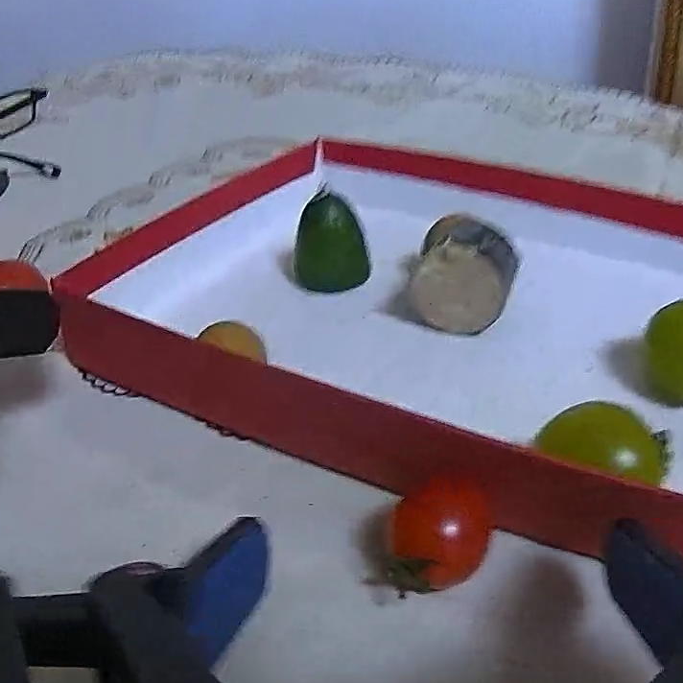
The green tomato at (601, 436) stays where it is. Does the glossy red tomato at (442, 523) need to be moved left or right to reach it?
Answer: right
With the gripper fingers opening to 1.6 inches, is the glossy red tomato at (442, 523) narrow enough to fit between them? True or false?
Answer: true
